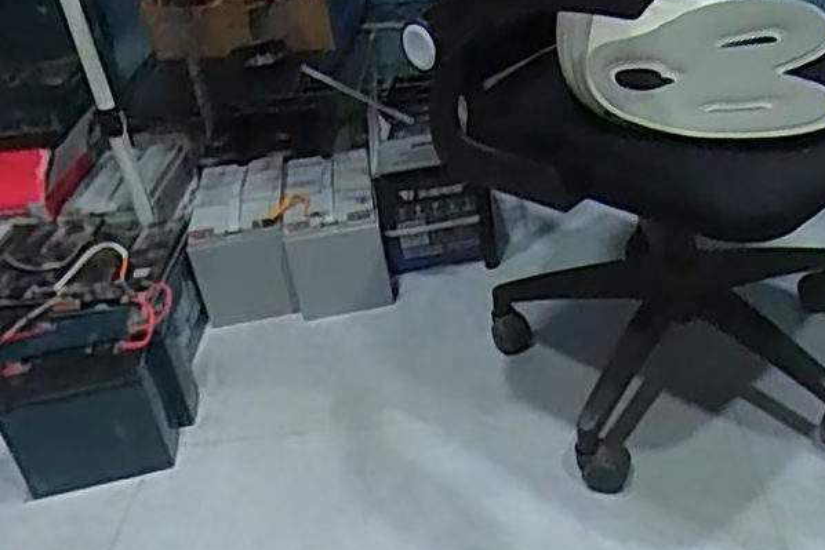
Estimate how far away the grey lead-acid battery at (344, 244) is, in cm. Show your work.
Edge pixels: (314, 158), (344, 314)
Physical span ≈ 27.3 cm
Span in the image = √((344 - 314)² + (314 - 158)²) = 159 px
Focal length ≈ 880 px
Distance = focal length × physical span / span in the image = 880 × 27.3 / 159 = 151.1 cm
